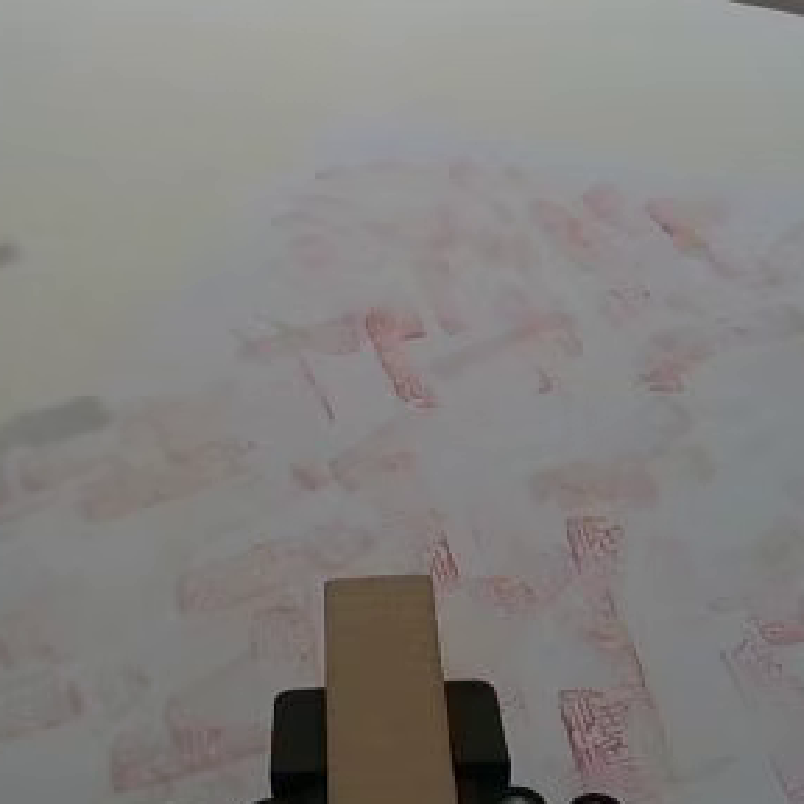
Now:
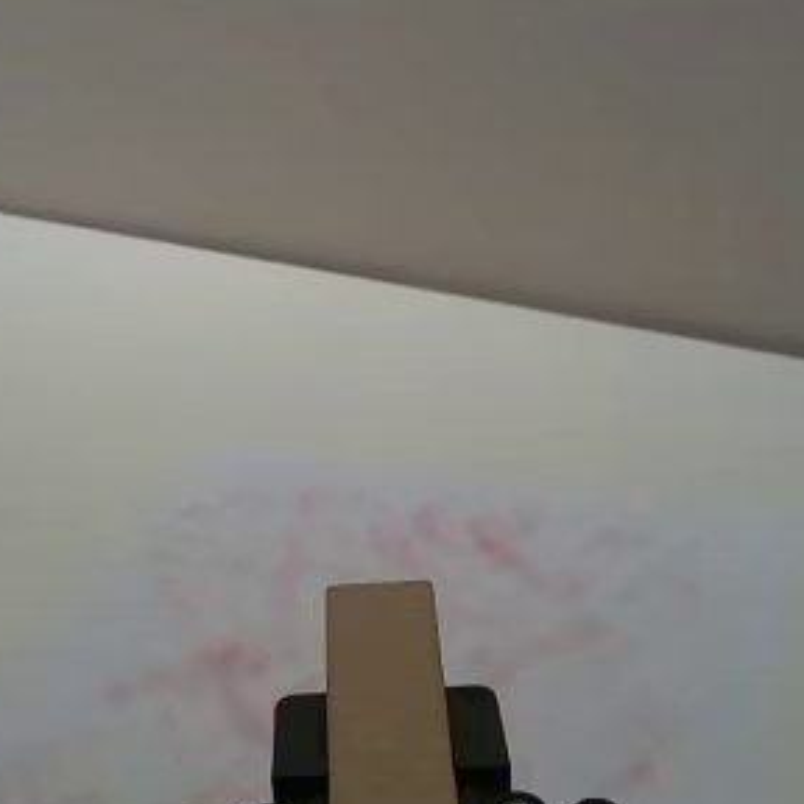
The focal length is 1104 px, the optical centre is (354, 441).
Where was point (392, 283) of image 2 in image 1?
out of view
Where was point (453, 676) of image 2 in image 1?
[629, 357]
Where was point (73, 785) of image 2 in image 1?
[208, 434]
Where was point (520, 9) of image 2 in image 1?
out of view
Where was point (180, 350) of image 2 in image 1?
[316, 19]
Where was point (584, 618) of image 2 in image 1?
[781, 307]
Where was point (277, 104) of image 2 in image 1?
out of view
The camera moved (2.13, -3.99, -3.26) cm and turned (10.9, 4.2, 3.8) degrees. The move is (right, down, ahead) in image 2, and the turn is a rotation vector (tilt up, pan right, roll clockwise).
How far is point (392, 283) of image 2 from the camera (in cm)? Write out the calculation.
Same point in image 1: out of view, so can't triangulate
Estimated depth ≈ 53.6 cm
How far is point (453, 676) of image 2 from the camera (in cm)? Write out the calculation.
Same point in image 1: (629, 357)
Lens distortion: small
Without the rotation = (629, 357) rotated by (-10.9, -4.2, -3.8) degrees = (546, 552)
Disparity in y = 552 - 676 = -124 px
Pixels from centre = 552 - 441 = 111 px
Depth = (focal length · move down - pixels from centre · move ahead) / disparity = (1104 · (-3.99) - 111 · (-3.26)) / (-124) = (-4404.96 - (-361.86)) / (-124) = -4043.1 / (-124) = 32.6 cm
